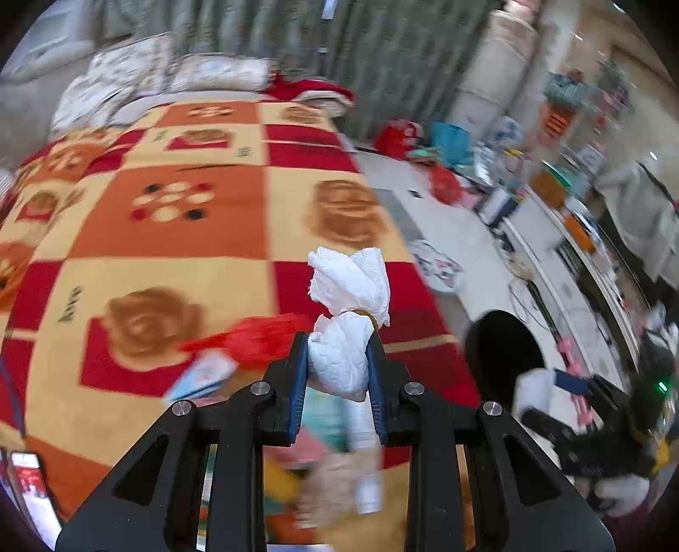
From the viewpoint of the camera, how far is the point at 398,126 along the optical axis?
1.800 meters

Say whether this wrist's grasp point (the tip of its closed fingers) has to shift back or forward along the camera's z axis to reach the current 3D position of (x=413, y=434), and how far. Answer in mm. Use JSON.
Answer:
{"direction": "back", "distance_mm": 66}

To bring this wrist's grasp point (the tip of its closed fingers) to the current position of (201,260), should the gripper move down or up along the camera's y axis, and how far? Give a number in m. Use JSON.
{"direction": "up", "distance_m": 0.057}

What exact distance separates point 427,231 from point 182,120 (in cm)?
128.5

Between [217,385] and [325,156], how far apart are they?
1.774ft

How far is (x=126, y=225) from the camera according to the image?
0.984 feet

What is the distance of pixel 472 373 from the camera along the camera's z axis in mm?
330

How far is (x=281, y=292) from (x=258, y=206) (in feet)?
0.562

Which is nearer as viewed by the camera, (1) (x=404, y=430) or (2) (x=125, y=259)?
(1) (x=404, y=430)

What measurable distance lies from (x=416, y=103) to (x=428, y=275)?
183.7 cm

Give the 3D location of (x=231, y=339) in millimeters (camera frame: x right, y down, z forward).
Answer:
(-90, 53, 209)

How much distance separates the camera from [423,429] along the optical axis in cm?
6.0

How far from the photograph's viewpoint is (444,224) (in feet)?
4.968

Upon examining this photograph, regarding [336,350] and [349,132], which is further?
[349,132]

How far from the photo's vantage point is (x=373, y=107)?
5.907 ft

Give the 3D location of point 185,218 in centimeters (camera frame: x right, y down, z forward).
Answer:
(-22.7, -9.0, 34.1)

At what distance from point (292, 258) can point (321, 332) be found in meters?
0.233

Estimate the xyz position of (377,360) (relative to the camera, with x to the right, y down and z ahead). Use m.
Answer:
(0.016, 0.032, 0.096)

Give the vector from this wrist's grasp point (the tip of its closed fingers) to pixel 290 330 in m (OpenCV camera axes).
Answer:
(-0.039, 0.011, 0.095)

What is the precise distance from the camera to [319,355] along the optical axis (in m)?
0.111

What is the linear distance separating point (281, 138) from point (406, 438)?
2.225ft

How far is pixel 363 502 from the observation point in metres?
0.149

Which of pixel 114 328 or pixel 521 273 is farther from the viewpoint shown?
pixel 521 273

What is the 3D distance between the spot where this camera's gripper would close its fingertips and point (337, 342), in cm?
1.5

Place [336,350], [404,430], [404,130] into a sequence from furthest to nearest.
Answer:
[404,130] → [336,350] → [404,430]

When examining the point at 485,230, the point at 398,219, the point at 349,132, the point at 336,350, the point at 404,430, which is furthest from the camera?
the point at 349,132

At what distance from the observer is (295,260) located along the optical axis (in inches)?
13.56
